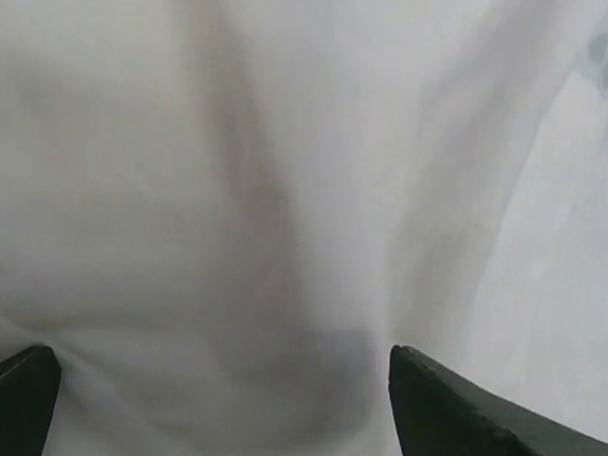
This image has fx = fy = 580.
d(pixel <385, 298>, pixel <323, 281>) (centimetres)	2.5
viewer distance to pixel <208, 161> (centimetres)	15.4
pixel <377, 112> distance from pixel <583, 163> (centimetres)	8.8
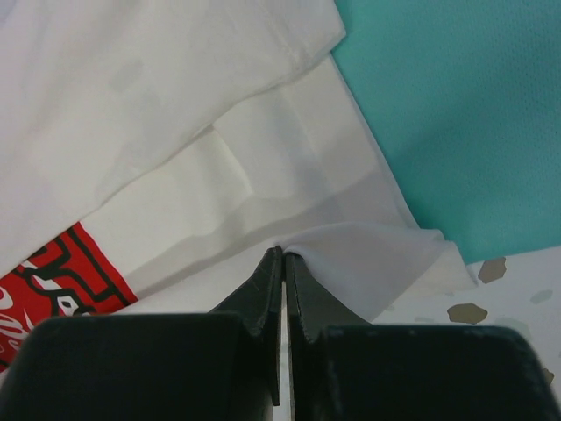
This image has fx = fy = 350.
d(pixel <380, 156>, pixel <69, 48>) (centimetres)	18.3
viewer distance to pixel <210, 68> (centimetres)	17.3
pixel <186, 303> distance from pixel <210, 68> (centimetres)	14.5
